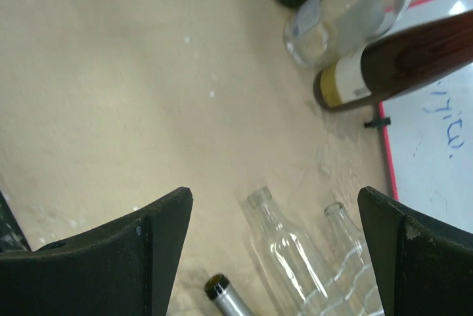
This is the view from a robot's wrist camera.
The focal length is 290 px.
Swiping the black cap seen at (215, 286) away from the gripper: right or left, from the camera's view?
A: left
B: right
Answer: A
If someone behind the camera can't find the black cap seen at (215, 286), should I say check to the right or left of the wine bottle seen at (429, 49)?
A: left
B: right
Answer: A
Which direction, right or left, do you sweep the wine bottle seen at (429, 49) to get it farther from the gripper, as the camera sees it?
A: right
B: left
Answer: A
Sorting by position in the frame with the lowest in the image listed first, which of the wine bottle seen at (429, 49) or the black cap seen at (215, 286) comes first?
A: the black cap
B: the wine bottle
Answer: A
